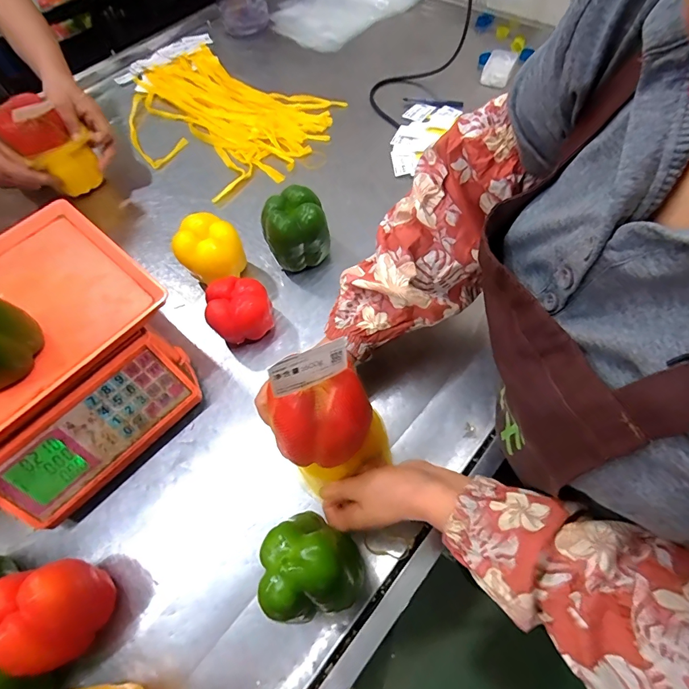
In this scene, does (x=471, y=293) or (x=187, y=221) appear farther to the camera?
(x=187, y=221)

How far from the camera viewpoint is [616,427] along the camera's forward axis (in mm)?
187

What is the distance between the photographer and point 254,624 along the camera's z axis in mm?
369

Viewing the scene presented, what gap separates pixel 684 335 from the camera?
0.539ft

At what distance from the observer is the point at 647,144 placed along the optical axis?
171 mm

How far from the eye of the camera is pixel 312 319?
1.737 ft

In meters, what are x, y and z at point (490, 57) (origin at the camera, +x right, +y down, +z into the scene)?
(0.280, -0.552, 0.743)

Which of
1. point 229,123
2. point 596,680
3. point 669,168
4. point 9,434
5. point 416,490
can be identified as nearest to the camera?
point 669,168

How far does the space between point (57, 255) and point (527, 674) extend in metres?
1.349

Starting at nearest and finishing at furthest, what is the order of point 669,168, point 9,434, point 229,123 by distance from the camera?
point 669,168 → point 9,434 → point 229,123

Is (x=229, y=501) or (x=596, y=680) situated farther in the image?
(x=229, y=501)

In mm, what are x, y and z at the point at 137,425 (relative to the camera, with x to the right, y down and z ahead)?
(-230, 90, 429)

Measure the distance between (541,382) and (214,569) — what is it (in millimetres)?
365

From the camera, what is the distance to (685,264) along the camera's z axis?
0.155 meters

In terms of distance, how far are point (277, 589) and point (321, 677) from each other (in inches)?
5.16

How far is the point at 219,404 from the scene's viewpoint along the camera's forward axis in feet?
1.565

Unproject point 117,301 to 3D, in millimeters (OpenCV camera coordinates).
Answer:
(-246, -46, 418)

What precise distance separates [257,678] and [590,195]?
465 millimetres

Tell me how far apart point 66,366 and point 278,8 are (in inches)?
41.27

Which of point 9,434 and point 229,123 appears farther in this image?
point 229,123

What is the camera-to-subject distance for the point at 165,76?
0.818 m

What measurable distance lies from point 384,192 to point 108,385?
0.487m

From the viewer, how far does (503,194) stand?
0.329 metres
